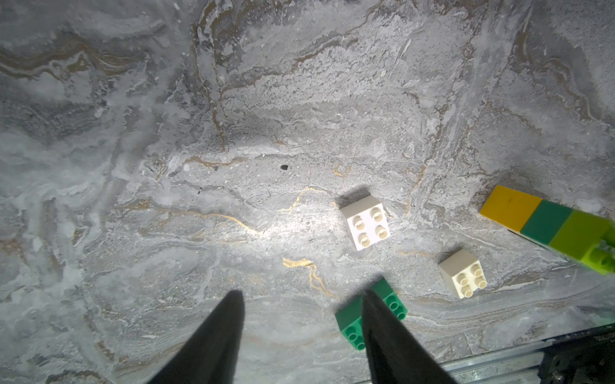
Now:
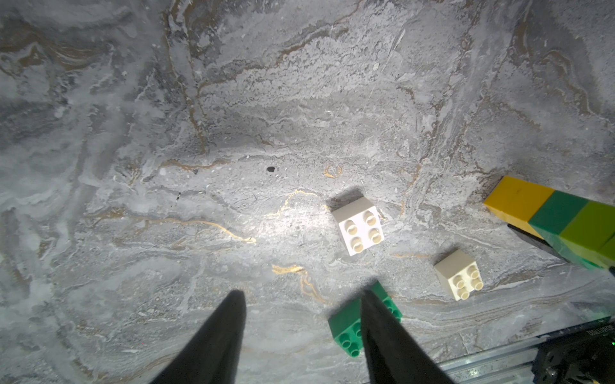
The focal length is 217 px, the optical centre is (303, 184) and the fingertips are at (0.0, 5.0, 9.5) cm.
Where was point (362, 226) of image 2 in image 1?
[369, 222]
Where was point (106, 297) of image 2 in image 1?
[130, 284]
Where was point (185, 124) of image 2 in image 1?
[208, 124]
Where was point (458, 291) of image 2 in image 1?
[462, 289]
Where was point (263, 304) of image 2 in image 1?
[273, 296]
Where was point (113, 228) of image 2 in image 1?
[140, 219]
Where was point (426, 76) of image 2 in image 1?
[431, 82]
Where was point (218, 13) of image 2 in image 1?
[241, 25]
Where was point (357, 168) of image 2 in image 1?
[365, 167]
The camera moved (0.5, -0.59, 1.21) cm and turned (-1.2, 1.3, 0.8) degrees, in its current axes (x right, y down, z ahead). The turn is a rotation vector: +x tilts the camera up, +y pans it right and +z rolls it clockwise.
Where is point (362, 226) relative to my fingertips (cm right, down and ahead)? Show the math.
Match in image 1: (369, 222)
Lens distortion: small
Without the rotation = (369, 222) rotated by (1.2, -1.3, -0.8) degrees = (364, 216)
Shift in y = 216 - 226 = -10 px
Pixels from centre = 216 - 184 = 32 px
Depth = (focal length * move down - pixels from centre * move ahead) / shift = (217 * (-0.59) - 32 * 1.21) / (-10) = (-128.03 - 38.72) / (-10) = -166.75 / (-10) = 16.7 cm
Right of the camera: about 4.6 cm
Down from the camera: about 3.0 cm
From the fingertips = (right, down, depth) - fingertips = (4.6, 3.0, 16.7) - (0.0, 5.0, 9.5) = (4.6, -2.0, 7.2) cm
Between the fingers? no
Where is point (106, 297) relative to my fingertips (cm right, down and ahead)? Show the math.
Match in image 1: (130, 284)
Lens distortion: small
Without the rotation = (130, 284) rotated by (1.2, -1.3, -0.8) degrees = (125, 283)
Shift in x = 125 - 106 = 19 px
Pixels from centre = 125 - 303 = -178 px
Depth = (focal length * move right - pixels from centre * move ahead) / shift = (217 * 0.5 - (-178) * 1.21) / 19 = (108.5 - (-215.38)) / 19 = 323.88 / 19 = 17.0 cm
Right of the camera: about -15.5 cm
Down from the camera: about 8.4 cm
From the fingertips = (right, down, depth) - fingertips = (-15.5, 8.4, 17.0) - (0.0, 5.0, 9.5) = (-15.5, 3.4, 7.5) cm
Between the fingers? no
